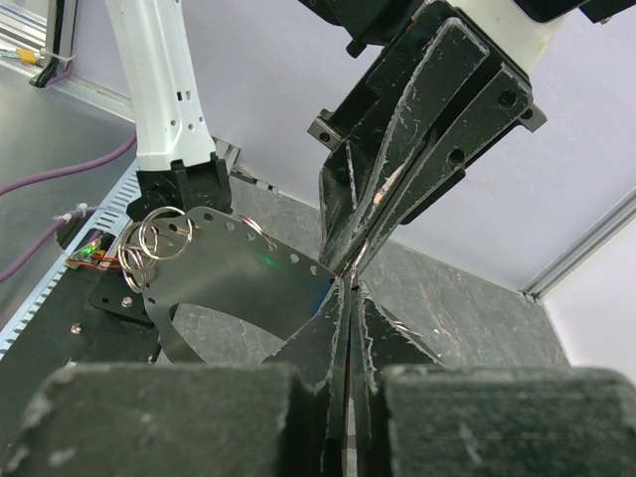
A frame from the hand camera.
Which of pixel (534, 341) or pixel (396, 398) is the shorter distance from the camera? pixel (396, 398)
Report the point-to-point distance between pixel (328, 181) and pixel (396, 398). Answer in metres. 0.196
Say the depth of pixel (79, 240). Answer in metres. 0.509
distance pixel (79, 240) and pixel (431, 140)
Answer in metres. 0.457
